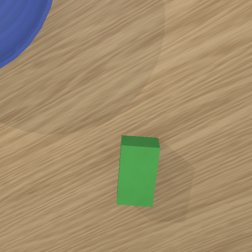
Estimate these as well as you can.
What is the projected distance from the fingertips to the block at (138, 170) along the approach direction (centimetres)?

15.4 centimetres forward.

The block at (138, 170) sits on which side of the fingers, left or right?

Right, judging by the image.

